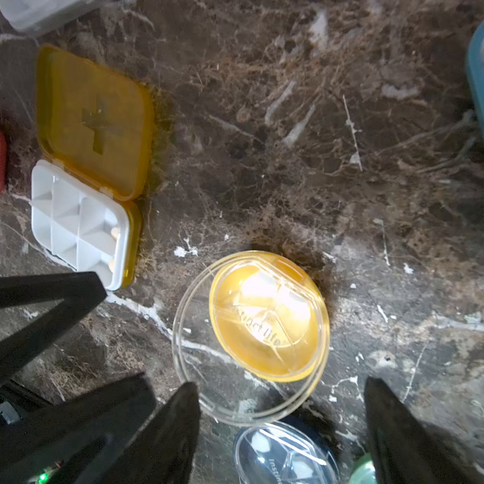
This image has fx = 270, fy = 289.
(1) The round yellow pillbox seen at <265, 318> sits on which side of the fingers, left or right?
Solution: left
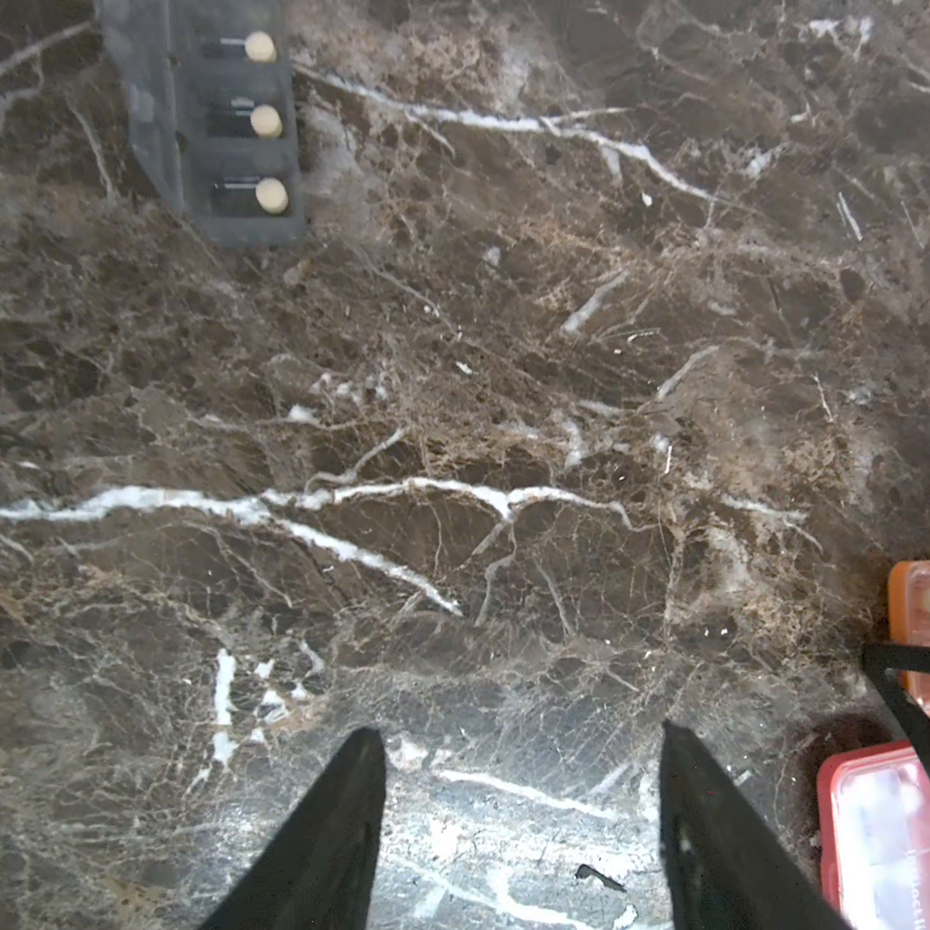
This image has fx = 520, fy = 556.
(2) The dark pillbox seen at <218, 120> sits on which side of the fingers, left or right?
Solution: left
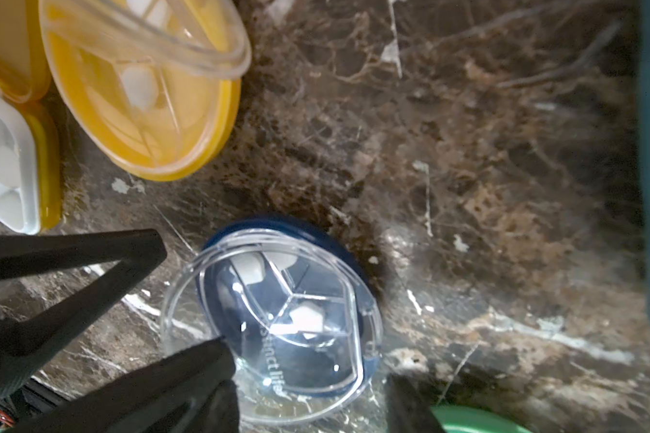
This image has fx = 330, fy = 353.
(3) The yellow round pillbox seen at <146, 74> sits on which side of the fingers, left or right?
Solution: left
